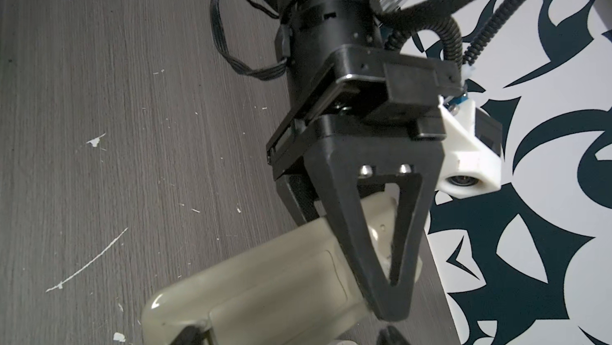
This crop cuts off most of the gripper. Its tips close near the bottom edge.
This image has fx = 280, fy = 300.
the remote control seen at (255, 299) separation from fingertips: 0.020 meters
